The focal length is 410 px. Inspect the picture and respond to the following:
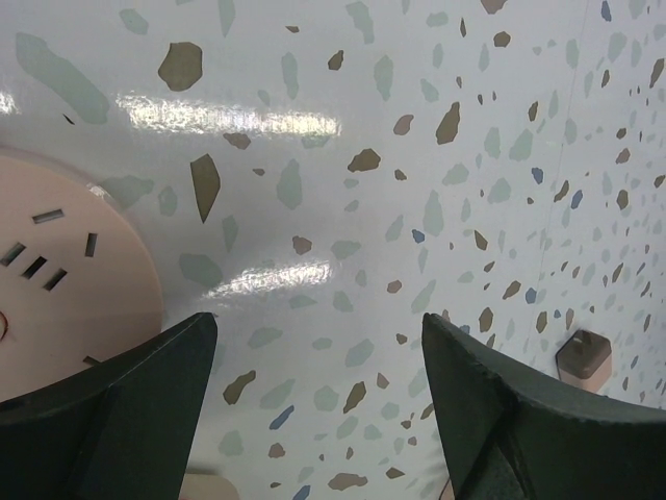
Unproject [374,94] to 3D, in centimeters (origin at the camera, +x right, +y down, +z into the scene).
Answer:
(1.7, -7.7, 19.5)

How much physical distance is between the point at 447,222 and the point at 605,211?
0.18 metres

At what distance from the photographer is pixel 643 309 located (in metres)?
0.42

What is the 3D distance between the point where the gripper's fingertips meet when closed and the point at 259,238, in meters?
0.05

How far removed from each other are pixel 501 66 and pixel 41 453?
0.26 m

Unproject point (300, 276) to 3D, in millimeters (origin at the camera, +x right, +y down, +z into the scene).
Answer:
(-19, 11, 198)

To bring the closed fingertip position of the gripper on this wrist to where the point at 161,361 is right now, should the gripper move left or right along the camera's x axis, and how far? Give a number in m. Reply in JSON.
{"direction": "left", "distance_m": 0.037}

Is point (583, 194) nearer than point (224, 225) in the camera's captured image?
No

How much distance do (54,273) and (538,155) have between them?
27.5cm

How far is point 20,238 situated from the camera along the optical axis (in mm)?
115

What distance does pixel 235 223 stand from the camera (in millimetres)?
176

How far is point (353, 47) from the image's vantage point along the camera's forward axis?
184mm

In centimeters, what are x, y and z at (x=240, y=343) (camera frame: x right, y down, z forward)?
(-4.6, 4.2, 19.1)

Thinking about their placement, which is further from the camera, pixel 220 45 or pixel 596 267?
pixel 596 267

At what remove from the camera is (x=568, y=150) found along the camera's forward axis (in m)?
0.29

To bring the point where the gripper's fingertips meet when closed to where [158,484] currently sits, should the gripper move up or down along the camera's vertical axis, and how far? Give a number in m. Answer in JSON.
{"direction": "down", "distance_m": 0.033}

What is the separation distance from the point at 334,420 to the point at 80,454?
7.05 inches

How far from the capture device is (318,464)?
0.23 meters

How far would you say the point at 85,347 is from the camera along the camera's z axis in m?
0.13

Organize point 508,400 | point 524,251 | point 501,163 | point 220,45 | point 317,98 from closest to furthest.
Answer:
1. point 508,400
2. point 220,45
3. point 317,98
4. point 501,163
5. point 524,251

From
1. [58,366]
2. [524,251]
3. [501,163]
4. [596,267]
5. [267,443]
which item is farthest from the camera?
[596,267]

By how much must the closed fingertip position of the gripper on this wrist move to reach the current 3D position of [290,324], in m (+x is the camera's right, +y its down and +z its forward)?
(-0.016, 0.011, 0.054)

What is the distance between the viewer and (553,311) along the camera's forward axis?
32.8 cm

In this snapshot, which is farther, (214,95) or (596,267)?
(596,267)

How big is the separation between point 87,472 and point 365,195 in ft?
0.53

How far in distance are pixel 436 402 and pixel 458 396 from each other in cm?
2.5

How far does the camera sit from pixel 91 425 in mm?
72
